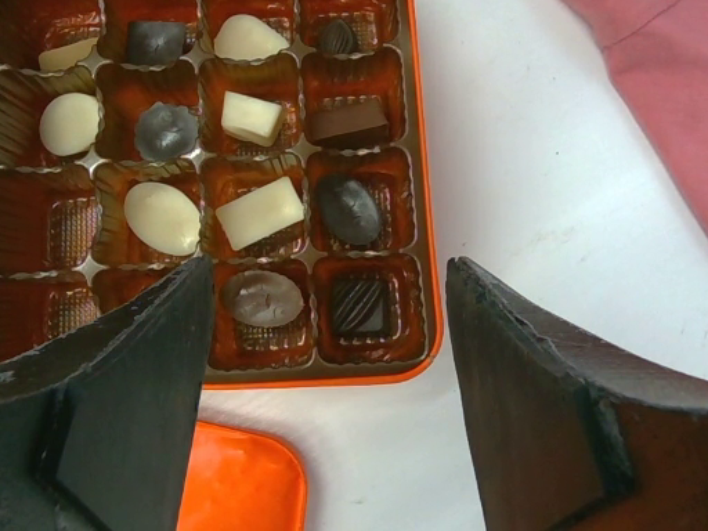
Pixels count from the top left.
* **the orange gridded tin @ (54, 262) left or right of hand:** Left
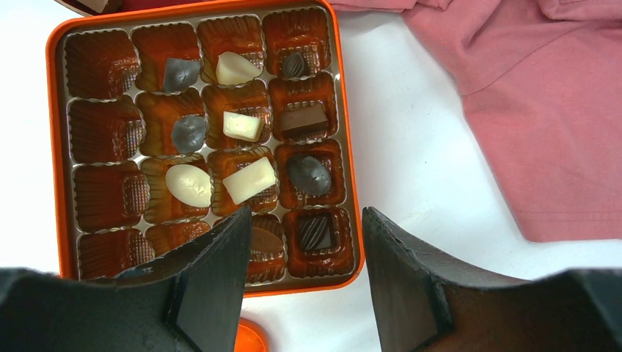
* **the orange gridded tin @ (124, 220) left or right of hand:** Left
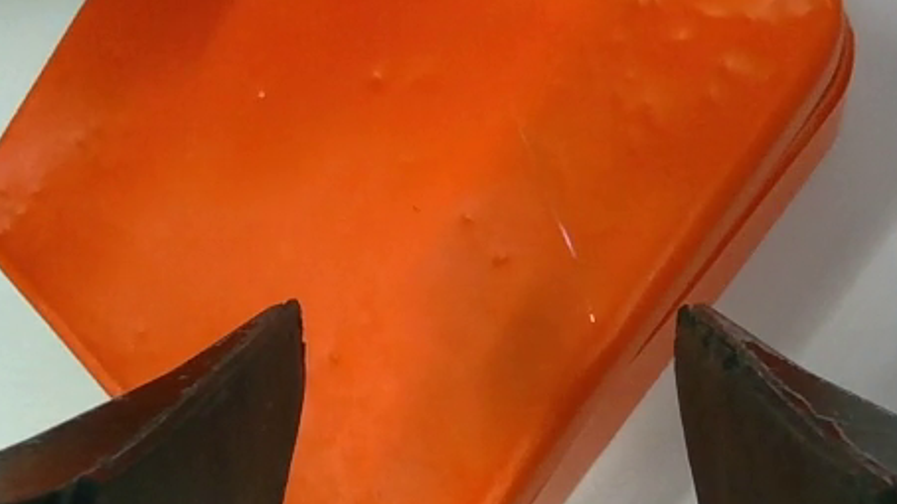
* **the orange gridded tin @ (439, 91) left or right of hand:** Left
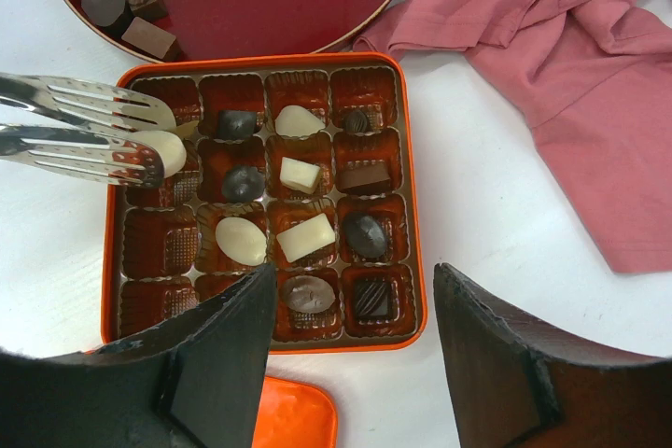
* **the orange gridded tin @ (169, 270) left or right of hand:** Left
